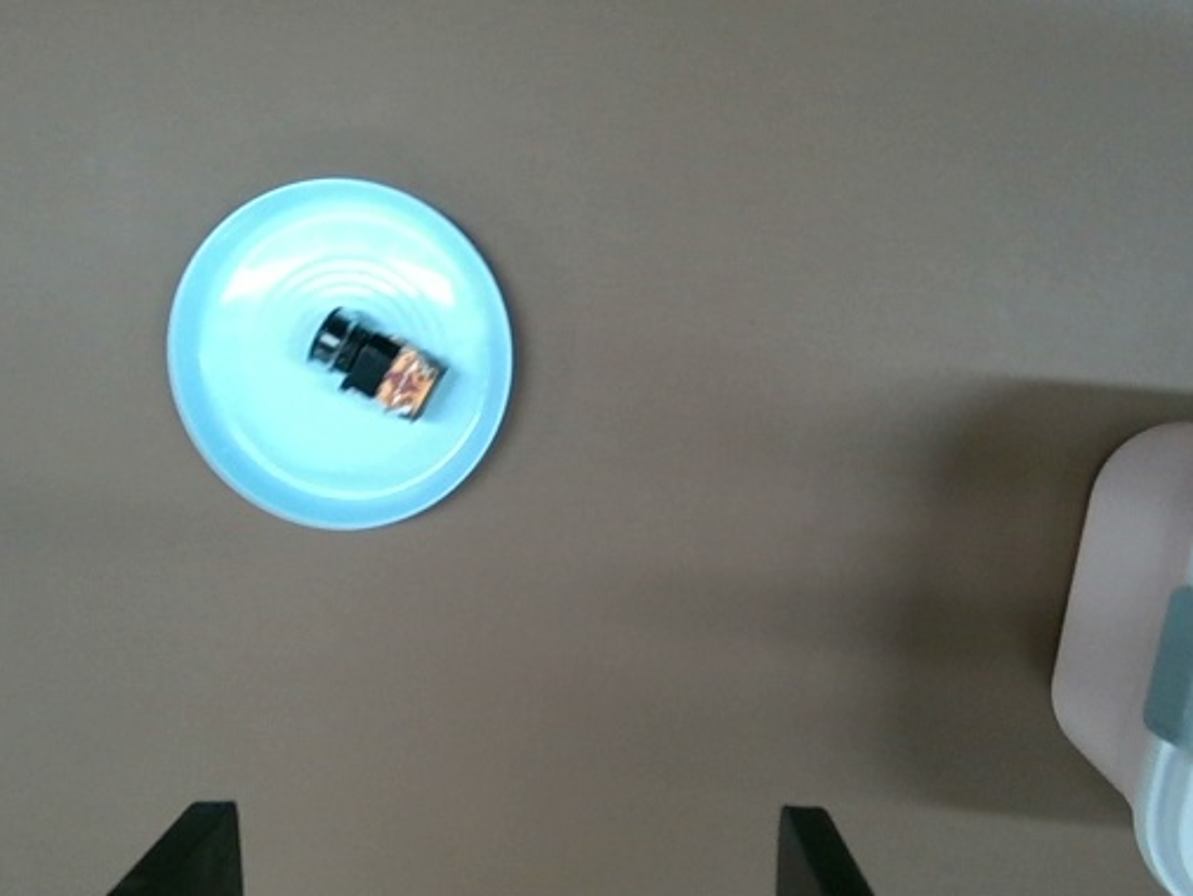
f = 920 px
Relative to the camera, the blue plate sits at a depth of 20 inches.
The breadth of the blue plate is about 7 inches.
